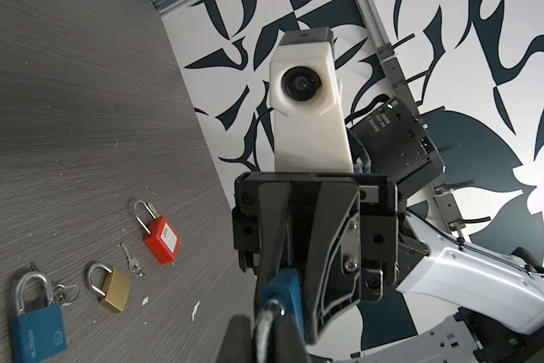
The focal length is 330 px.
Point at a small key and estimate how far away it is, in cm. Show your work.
Position in the image: (133, 262)
Opposite edges: (123, 242), (139, 276)
Size in the image = √((139 − 123)² + (276 − 242)²) = 38 px
Physical size ≈ 4.2 cm
Distance from the camera = focal length × physical size / size in the image = 330 × 4.2 / 38 = 36.5 cm
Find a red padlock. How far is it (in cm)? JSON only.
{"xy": [163, 241], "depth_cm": 43.3}
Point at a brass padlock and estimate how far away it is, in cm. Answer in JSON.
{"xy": [113, 292], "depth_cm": 33.8}
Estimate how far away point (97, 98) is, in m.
0.445
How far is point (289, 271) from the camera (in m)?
0.144
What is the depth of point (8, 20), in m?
0.349
